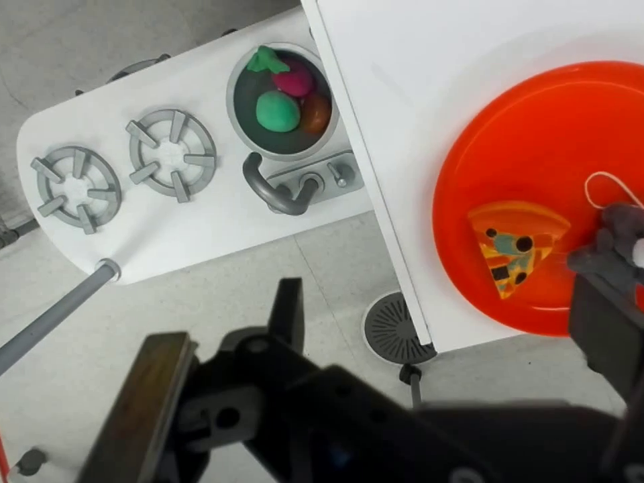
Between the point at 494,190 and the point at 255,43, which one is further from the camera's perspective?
the point at 255,43

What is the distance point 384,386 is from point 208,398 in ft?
4.611

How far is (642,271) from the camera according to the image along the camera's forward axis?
0.299m

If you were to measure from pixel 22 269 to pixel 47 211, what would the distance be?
2.573 ft

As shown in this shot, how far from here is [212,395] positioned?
0.366 ft

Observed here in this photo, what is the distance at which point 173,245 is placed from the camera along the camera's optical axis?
2.737 ft

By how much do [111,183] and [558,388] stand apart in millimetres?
1202

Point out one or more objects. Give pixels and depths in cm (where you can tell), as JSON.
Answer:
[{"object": "rat", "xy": [622, 229], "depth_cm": 30.0}, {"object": "grey post", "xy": [21, 343], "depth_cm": 65.2}, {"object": "sink", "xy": [231, 100], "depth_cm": 73.1}, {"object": "plate", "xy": [559, 127], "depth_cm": 30.7}, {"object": "faucet", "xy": [277, 190]}, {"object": "toy pizza slice", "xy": [514, 244], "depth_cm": 32.0}]

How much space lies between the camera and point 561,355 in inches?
49.86

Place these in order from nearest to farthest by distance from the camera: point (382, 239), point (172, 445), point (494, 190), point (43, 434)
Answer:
point (172, 445) → point (494, 190) → point (382, 239) → point (43, 434)

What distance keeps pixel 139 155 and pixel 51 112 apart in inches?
5.97

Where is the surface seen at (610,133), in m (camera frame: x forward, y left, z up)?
(0.302, -0.183, 0.068)

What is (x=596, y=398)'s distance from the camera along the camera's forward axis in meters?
1.293

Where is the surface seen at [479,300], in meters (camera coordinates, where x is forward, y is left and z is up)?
(0.339, -0.111, -0.042)

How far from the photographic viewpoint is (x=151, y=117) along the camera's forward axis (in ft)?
2.459

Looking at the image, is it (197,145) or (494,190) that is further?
(197,145)

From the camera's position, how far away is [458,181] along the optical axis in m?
0.327

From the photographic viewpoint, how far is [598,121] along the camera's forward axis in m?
0.301
